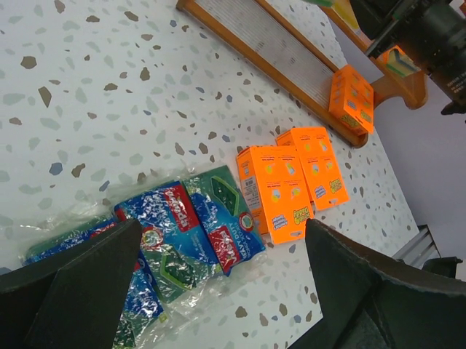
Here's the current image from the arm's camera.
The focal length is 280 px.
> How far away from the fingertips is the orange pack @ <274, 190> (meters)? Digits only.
0.293
